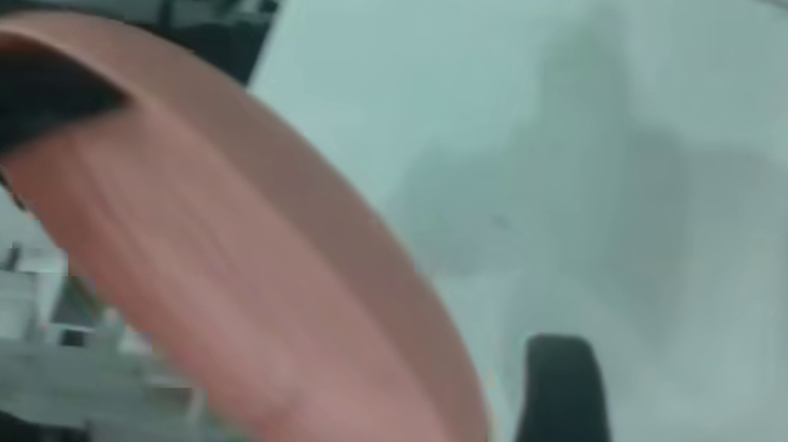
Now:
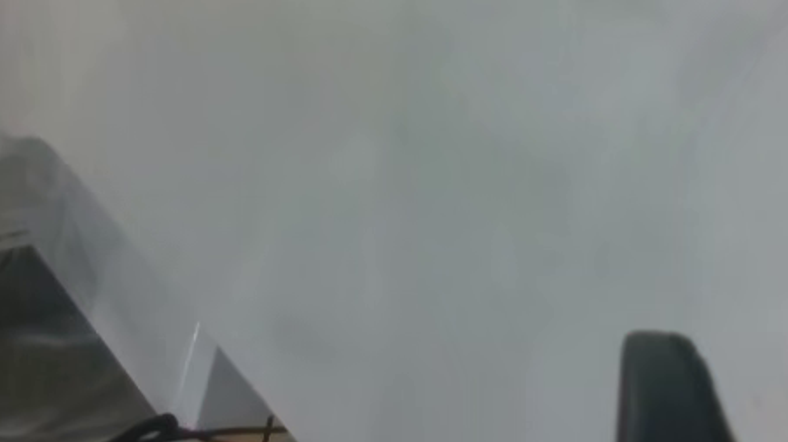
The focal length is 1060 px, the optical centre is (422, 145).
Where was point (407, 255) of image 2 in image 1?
out of view
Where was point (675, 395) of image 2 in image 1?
on the gripper
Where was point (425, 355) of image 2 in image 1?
out of view
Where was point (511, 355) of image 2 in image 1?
out of view
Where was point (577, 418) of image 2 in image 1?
out of view
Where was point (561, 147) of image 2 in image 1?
out of view
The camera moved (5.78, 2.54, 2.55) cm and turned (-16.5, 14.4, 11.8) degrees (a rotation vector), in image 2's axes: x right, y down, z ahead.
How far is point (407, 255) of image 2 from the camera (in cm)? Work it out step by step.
Same point in image 1: out of view, so can't triangulate
Estimated depth: about 33.4 cm
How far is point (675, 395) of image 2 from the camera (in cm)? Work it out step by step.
Same point in image 1: it moves with the camera, so can't triangulate
Estimated depth: about 10.6 cm
